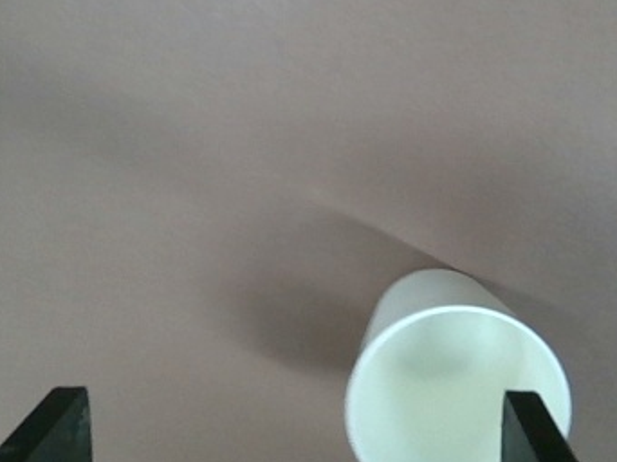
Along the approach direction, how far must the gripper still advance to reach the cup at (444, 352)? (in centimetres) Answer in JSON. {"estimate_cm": 15}
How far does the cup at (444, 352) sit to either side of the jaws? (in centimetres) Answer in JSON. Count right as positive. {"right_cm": 6}
